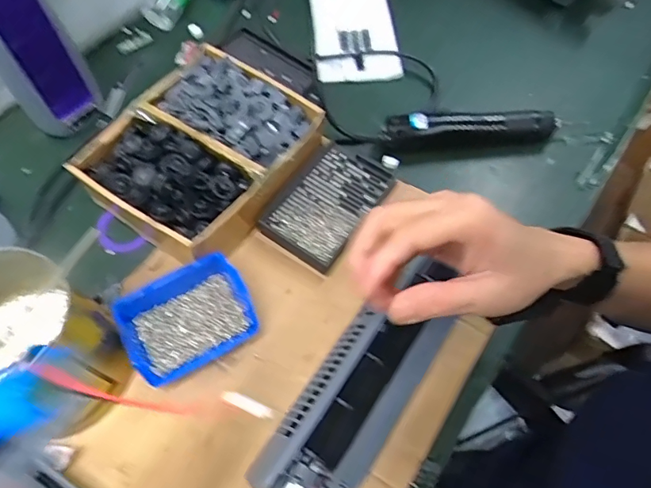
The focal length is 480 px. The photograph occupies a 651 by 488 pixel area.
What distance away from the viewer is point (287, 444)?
1.158 feet

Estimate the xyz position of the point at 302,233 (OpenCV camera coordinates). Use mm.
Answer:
(-24, -11, 504)

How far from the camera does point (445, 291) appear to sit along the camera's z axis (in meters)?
0.279

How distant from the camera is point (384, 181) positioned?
1.762 feet

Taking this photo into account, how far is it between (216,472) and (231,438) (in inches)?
1.13

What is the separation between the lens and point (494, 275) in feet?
0.924

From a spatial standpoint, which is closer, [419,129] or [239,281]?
[239,281]

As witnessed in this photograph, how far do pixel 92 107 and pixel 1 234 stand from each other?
0.179 metres

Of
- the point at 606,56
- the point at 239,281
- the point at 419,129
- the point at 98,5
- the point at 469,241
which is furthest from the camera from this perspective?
the point at 606,56

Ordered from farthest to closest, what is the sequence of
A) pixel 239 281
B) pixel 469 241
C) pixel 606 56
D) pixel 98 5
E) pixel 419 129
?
1. pixel 606 56
2. pixel 98 5
3. pixel 419 129
4. pixel 239 281
5. pixel 469 241

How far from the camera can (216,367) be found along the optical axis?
17.70 inches

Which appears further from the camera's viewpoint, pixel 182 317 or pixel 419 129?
pixel 419 129

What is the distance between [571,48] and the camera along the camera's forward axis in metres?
0.871

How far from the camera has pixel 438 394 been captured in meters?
0.413

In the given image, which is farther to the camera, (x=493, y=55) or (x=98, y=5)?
(x=493, y=55)

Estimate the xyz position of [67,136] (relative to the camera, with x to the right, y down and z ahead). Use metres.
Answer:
(-0.306, -0.127, 0.574)

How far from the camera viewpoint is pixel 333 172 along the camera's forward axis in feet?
1.782

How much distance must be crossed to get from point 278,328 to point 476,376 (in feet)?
0.627

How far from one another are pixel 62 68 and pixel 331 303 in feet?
1.243

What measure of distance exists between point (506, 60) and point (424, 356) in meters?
0.736

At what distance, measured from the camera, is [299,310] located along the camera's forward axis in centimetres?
48.0

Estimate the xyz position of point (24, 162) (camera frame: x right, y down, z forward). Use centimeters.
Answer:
(-36.3, -9.8, 58.4)

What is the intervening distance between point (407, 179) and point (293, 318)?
0.216 metres
